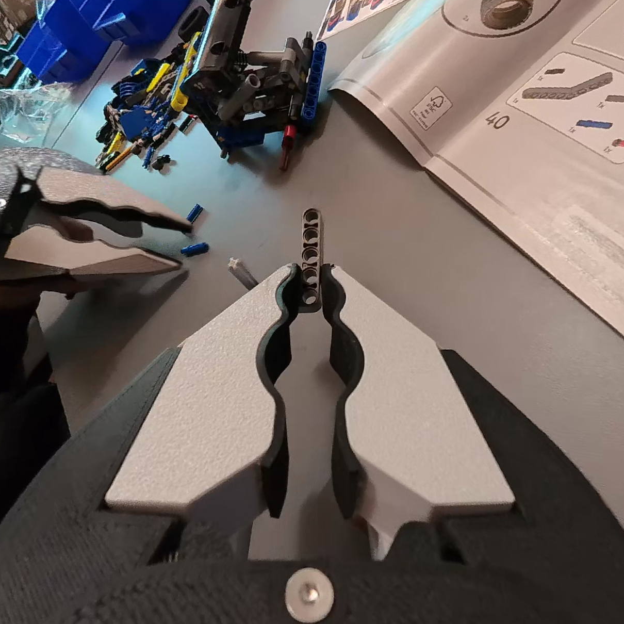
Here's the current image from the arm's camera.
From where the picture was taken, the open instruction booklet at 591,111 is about 14 centimeters away.
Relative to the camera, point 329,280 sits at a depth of 12 centimeters.
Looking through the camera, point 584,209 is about 13 centimeters away.
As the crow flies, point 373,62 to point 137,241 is 23 centimeters.
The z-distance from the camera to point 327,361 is 18 centimeters.
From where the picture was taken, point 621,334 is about 12 centimeters away.
